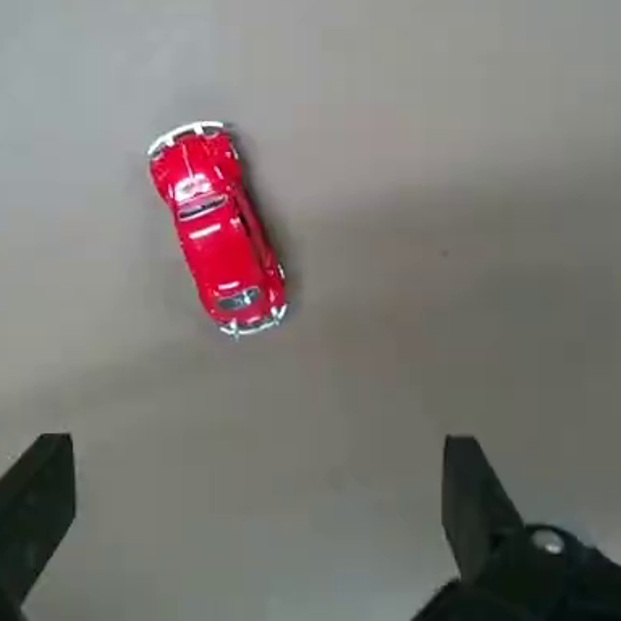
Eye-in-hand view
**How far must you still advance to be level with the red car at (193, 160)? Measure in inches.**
Roughly 6.9 inches

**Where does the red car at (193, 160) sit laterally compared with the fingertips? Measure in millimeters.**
Left by 47 millimeters

